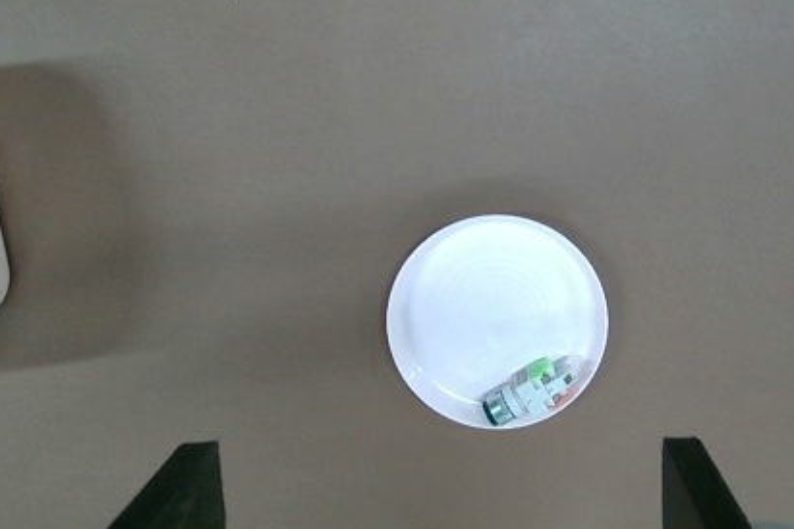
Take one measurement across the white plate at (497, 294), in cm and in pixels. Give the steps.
Physical span ≈ 18.5 cm
Edges: (387, 321), (607, 321)
Span in the image = 607 - 387 = 220 px
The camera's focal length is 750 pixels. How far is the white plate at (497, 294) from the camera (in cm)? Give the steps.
Distance = focal length × physical span / span in the image = 750 × 18.5 / 220 = 63.1 cm
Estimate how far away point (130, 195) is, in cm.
63.0
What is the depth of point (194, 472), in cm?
13.7
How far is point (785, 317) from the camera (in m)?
0.637
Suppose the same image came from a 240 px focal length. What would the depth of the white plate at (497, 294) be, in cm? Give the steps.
Distance = focal length × physical span / span in the image = 240 × 18.5 / 220 = 20.2 cm
